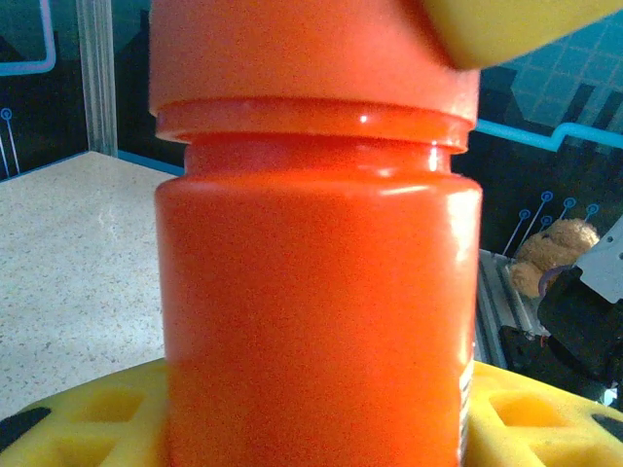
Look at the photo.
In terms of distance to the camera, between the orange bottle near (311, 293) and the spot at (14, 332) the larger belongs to the spot at (14, 332).
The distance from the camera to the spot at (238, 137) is 48 millimetres.
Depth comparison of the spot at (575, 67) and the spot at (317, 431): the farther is the spot at (575, 67).
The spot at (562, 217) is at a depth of 619 millimetres.
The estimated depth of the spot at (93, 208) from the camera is 546 millimetres.
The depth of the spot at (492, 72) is 549 millimetres.
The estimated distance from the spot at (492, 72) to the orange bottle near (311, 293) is 618 millimetres.
